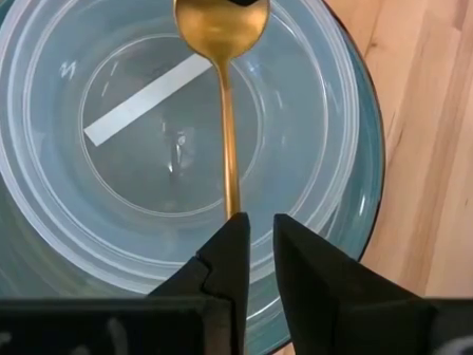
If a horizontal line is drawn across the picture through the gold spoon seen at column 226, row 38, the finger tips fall below it.
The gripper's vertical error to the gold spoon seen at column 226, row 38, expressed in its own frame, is 0.058 meters up.
